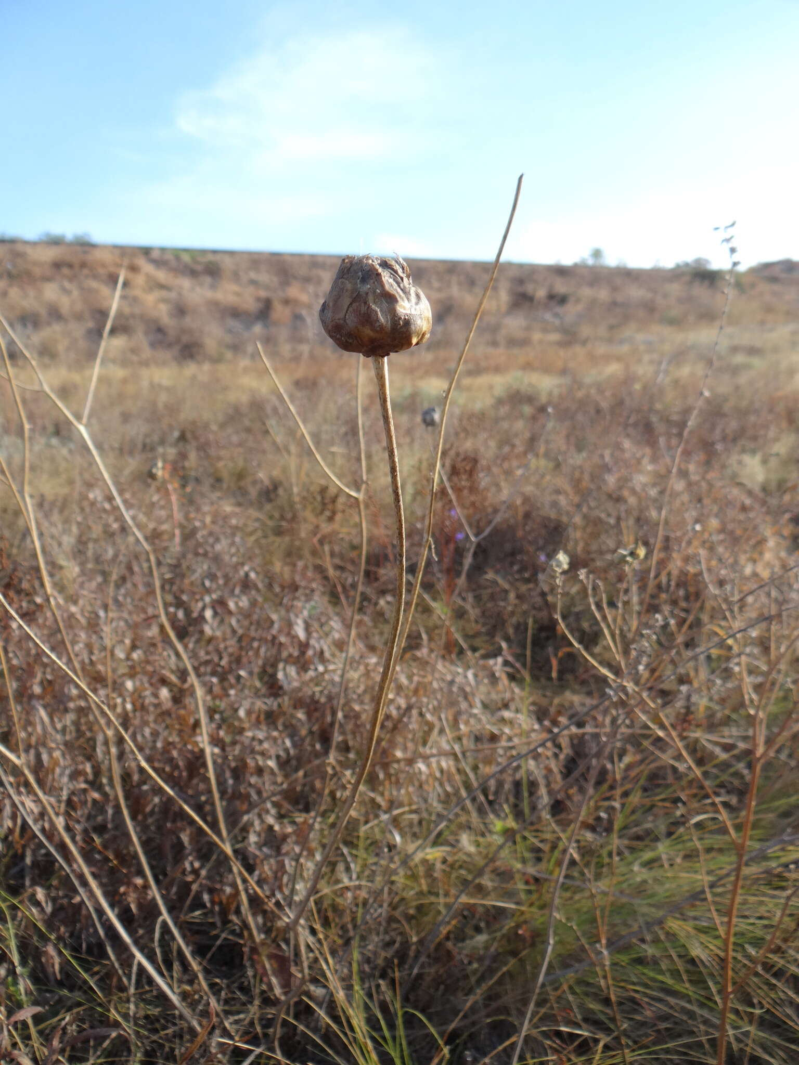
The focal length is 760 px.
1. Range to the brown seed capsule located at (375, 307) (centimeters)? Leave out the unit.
18.8
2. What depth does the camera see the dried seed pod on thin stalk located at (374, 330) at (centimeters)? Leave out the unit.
18.9
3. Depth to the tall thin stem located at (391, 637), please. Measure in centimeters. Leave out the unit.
21.2
